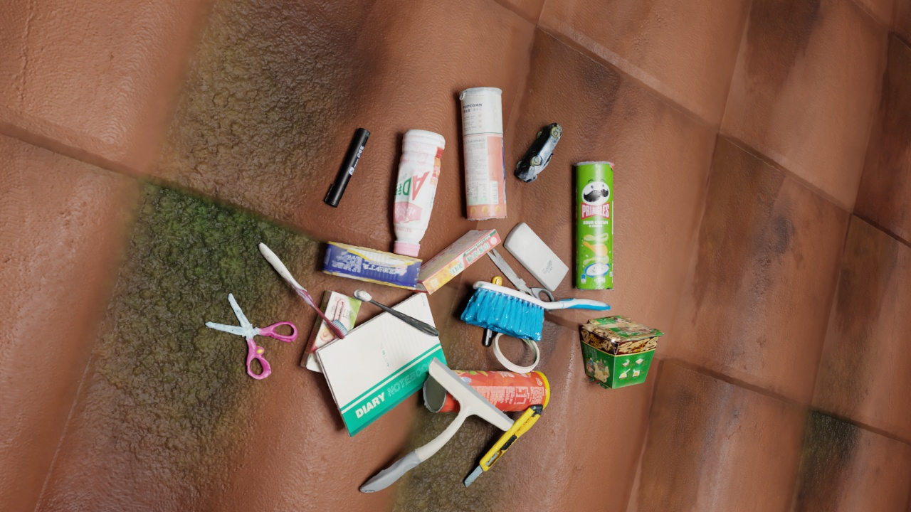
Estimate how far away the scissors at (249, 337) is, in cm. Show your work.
Opposite edges: (204, 323), (271, 372)
Physical span across the line of sight ≈ 12.0 cm
Apparent span = sqrt((271 - 204)^2 + (372 - 323)^2) = 83 px
Focal length ≈ 650 px
Distance = focal length * physical span / apparent span = 650 * 12.0 / 83 = 94.0 cm
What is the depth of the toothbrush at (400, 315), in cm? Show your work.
Opposite edges: (354, 291), (439, 334)
Physical span across the line of sight ≈ 14.9 cm
Apparent span = sqrt((439 - 354)^2 + (334 - 291)^2) = 95 px
Distance = focal length * physical span / apparent span = 650 * 14.9 / 95 = 101.9 cm
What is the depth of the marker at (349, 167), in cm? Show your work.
Opposite edges: (365, 129), (329, 206)
Physical span across the line of sight ≈ 13.1 cm
Apparent span = sqrt((365 - 329)^2 + (206 - 129)^2) = 85 px
Distance = focal length * physical span / apparent span = 650 * 13.1 / 85 = 100.2 cm
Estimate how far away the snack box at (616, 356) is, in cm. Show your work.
Opposite edges: (579, 333), (662, 333)
Physical span across the line of sight ≈ 15.5 cm
Apparent span = 662 - 579 = 83 px
Distance = focal length * physical span / apparent span = 650 * 15.5 / 83 = 121.4 cm
